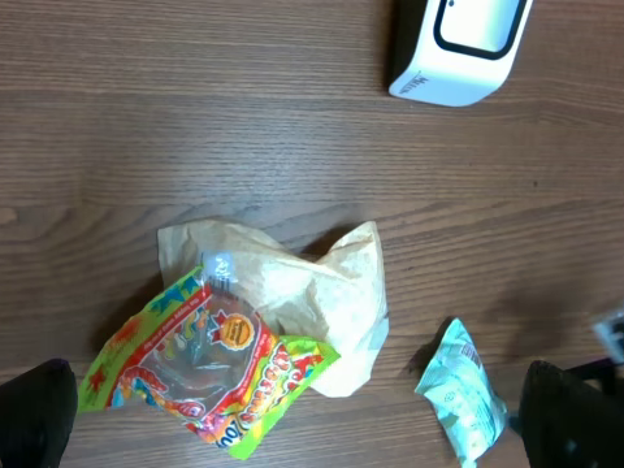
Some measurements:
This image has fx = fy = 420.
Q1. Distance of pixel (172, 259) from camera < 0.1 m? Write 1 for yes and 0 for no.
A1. 0

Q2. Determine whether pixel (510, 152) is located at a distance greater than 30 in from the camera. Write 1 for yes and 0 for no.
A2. 0

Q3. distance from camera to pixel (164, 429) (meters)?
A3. Somewhere near 0.349 m.

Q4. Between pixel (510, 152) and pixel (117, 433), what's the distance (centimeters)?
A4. I get 44.5 cm.

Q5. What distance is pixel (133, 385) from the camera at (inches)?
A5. The camera is 3.3 in from pixel (133, 385).

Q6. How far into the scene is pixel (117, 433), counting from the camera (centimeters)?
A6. That's 7.7 cm.

